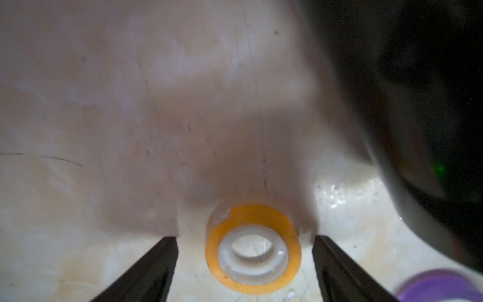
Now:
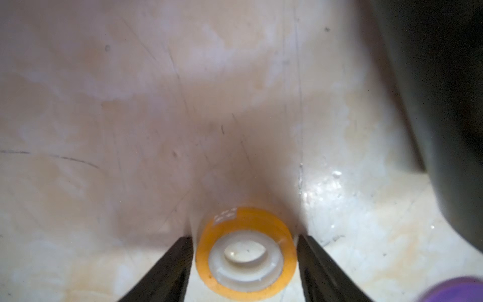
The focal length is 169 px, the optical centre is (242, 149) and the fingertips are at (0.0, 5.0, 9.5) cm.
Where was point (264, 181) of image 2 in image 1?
[231, 175]
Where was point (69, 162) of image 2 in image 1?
[57, 161]
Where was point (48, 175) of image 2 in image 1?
[40, 174]
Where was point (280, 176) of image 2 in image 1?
[246, 170]
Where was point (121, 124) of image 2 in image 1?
[100, 126]
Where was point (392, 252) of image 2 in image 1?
[362, 244]
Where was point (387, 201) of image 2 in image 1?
[352, 192]
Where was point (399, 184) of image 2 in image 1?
[361, 176]
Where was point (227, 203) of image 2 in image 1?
[199, 197]
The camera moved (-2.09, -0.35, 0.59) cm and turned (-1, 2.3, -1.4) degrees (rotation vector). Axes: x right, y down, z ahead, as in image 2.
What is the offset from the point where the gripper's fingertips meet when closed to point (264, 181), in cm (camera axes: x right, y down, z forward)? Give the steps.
Match in image 1: (231, 175)
Lens distortion: small
With the camera's turn undone = (231, 175) rotated by (1, -2.3, 1.4) degrees = (224, 172)
Shift in x = 224 - 264 = -40 px
Pixels from centre = 224 - 242 = -18 px
Depth = (focal length * move right - pixels from centre * move ahead) / shift = (169 * (-2.09) - (-18) * 0.59) / (-40) = (-353.21 - (-10.62)) / (-40) = -342.59 / (-40) = 8.6 cm
Right of the camera = (x - centre x) * depth / focal length = (264 - 242) * 8.6 / 169 = 1.1 cm
Down from the camera = (y - centre y) * depth / focal length = (181 - 149) * 8.6 / 169 = 1.6 cm
Offset = (right, down, depth) - fingertips = (1.1, 1.6, 8.6) - (0.0, 5.0, 9.5) = (1.1, -3.4, -0.9) cm
If I closed now, would that point be between the fingertips? no
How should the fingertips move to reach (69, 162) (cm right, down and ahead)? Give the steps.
Match in image 1: (57, 161)
Lens distortion: small
With the camera's turn undone = (57, 161) rotated by (1, -2.3, 1.4) degrees = (41, 154)
Shift in x = 41 - 69 = -28 px
Pixels from centre = 41 - 242 = -201 px
Depth = (focal length * move right - pixels from centre * move ahead) / shift = (169 * (-2.09) - (-201) * 0.59) / (-28) = (-353.21 - (-118.59)) / (-28) = -234.62 / (-28) = 8.4 cm
Right of the camera = (x - centre x) * depth / focal length = (69 - 242) * 8.4 / 169 = -8.6 cm
Down from the camera = (y - centre y) * depth / focal length = (162 - 149) * 8.4 / 169 = 0.6 cm
Offset = (right, down, depth) - fingertips = (-8.6, 0.6, 8.4) - (0.0, 5.0, 9.5) = (-8.6, -4.4, -1.1) cm
If I closed now, would that point be between the fingertips? no
